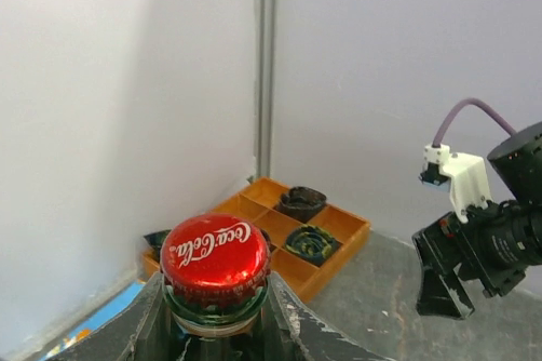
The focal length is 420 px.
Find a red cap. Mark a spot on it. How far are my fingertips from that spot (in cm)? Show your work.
Where the fingertips would meet: pixel (217, 279), depth ≈ 14.9 cm
Red cap: pixel (214, 255), depth ≈ 10.2 cm
Forward = object depth - fingertip depth = 10.2 - 14.9 = -4.7 cm
Right of the fingertips ≈ 0.0 cm
Down from the fingertips ≈ -1.2 cm
Straight-line distance = sqrt(forward^2 + right^2 + down^2) = sqrt((-4.7)^2 + 0.0^2 + (-1.2)^2) = 4.9 cm
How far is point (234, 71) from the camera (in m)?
0.80
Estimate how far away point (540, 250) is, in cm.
37.8
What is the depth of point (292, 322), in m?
0.10
